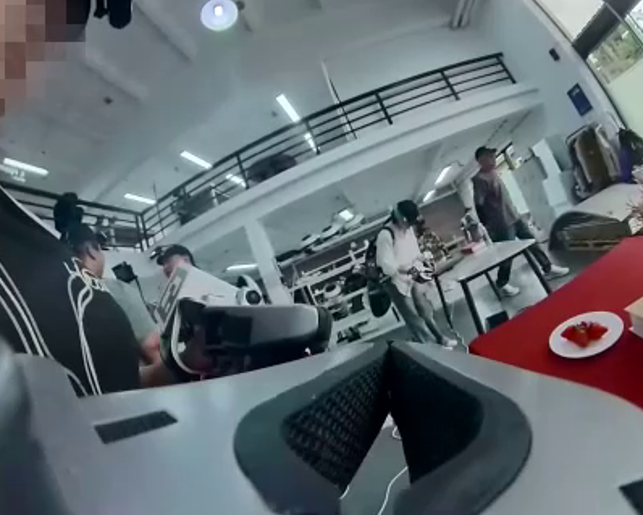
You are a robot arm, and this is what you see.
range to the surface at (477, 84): 3.04 meters
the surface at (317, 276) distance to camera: 3.89 meters
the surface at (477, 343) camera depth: 0.56 meters
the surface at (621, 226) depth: 1.19 meters
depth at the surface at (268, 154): 4.20 meters
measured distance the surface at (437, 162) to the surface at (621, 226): 3.42 meters
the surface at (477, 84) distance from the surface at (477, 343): 4.67 meters
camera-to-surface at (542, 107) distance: 2.54 meters
